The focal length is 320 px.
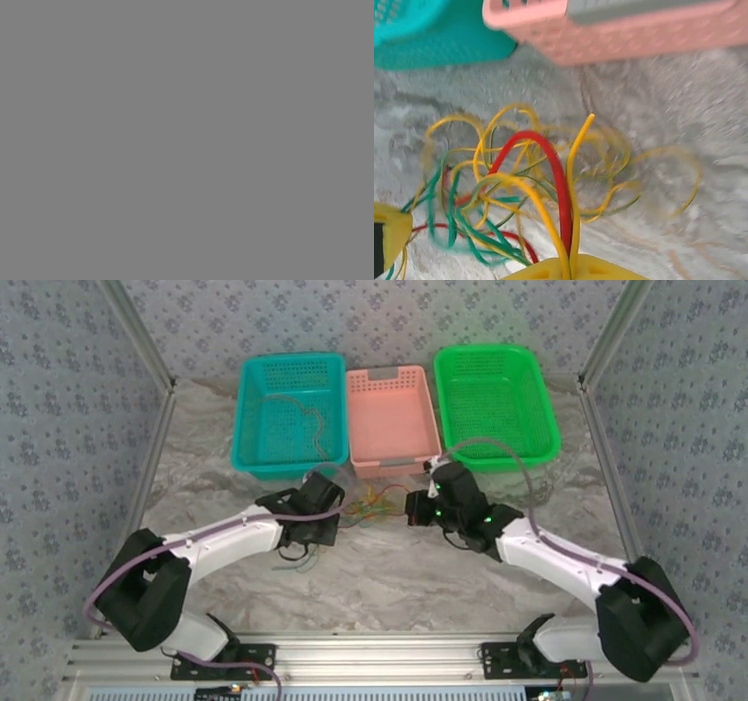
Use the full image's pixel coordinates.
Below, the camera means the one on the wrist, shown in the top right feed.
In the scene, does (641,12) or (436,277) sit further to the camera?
(436,277)

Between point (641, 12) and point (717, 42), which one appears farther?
point (717, 42)

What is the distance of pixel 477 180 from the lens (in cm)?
27.8

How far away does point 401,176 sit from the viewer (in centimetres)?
33.6

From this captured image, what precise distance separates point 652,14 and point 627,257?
14.5 centimetres

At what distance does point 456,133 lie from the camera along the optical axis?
313 mm

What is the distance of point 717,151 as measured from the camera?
19.3 centimetres

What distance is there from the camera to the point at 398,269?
0.979ft

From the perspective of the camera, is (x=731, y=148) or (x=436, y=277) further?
(x=436, y=277)

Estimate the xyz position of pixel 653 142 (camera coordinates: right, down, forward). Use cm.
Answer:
(6.2, 0.1, 21.4)

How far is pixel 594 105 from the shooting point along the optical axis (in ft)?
0.803

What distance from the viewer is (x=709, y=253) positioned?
0.587ft

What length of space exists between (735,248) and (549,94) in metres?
0.173

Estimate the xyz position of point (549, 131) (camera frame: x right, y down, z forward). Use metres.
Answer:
(-0.009, -0.007, 0.259)

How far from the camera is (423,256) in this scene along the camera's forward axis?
287 mm

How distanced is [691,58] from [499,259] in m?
0.203

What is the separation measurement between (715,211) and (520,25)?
0.519 ft
